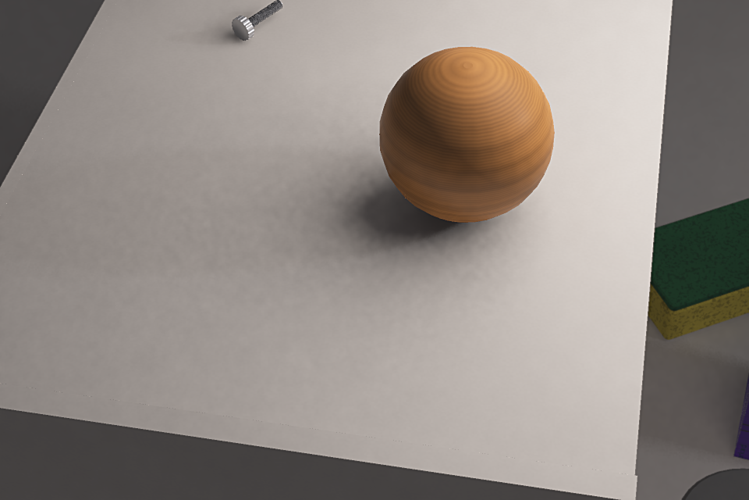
Tell me how far into the scene the bolt at (248,24) sits, measured from the camera. Use cm. Format: JSON
Answer:
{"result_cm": 39.4}
Tell me how far into the scene pixel (566,407) sits, measured from the camera. Use cm. Format: JSON
Answer:
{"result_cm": 30.3}
Tell me how far into the scene the ball at (466,134) sits, measured from the camera. Use cm. Format: JSON
Answer:
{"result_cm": 31.4}
Tell me how far into the scene pixel (52,77) sits, measured from the camera. Use cm. Format: JSON
Answer:
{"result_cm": 106.5}
Tell me how far into the scene pixel (150,202) sits, measured from the camera. Use cm. Format: JSON
Answer:
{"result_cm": 35.2}
Tell me how far into the scene pixel (520,259) sits, measured from the camera. Use cm. Format: JSON
Answer:
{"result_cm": 33.5}
Let me know whether pixel (272,170) is farther from the camera than 27cm. Format: JSON
Answer:
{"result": true}
For this image, determine the depth of pixel (146,291). Use cm. Format: JSON
Answer:
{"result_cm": 33.1}
